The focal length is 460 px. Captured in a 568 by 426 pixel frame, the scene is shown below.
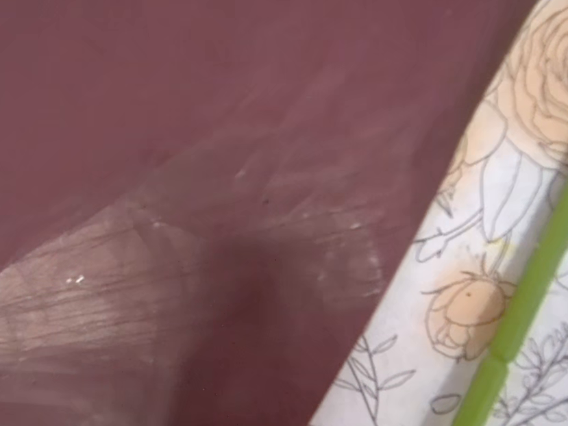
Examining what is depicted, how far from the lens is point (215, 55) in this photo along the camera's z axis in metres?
0.10

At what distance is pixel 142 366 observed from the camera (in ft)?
0.33

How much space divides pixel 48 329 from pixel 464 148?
0.10 metres

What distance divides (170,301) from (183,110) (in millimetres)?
39

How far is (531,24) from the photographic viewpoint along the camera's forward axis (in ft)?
0.39

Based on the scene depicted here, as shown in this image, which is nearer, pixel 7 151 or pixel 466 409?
pixel 7 151

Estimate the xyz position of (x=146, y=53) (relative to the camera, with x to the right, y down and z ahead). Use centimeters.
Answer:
(-3.0, -3.2, 9.6)

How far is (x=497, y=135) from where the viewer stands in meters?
0.12

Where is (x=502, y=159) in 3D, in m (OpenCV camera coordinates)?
(0.047, -0.011, 0.118)

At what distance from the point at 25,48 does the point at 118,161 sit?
3.0cm

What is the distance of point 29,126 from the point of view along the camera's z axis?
93mm

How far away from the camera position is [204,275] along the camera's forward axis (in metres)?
0.10

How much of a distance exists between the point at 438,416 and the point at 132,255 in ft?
0.26

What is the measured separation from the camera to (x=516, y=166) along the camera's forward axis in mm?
119

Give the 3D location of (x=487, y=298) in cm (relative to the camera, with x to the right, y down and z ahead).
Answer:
(4.5, 1.9, 11.8)

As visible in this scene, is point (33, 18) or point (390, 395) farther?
point (390, 395)

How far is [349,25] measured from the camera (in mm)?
107

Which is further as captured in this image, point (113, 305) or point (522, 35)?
point (522, 35)

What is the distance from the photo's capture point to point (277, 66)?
0.336 feet

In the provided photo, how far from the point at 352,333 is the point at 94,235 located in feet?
0.21
